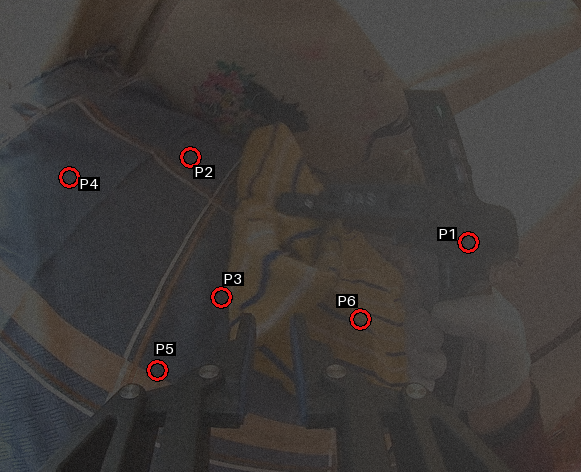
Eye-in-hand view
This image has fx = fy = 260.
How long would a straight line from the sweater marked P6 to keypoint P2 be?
27.3 cm.

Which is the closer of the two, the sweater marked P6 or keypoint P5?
Keypoint P5.

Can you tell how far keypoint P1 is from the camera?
11.5 cm.

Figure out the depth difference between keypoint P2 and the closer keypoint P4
12.2 cm.

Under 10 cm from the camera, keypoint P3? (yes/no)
No.

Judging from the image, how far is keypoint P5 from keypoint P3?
8.7 cm.

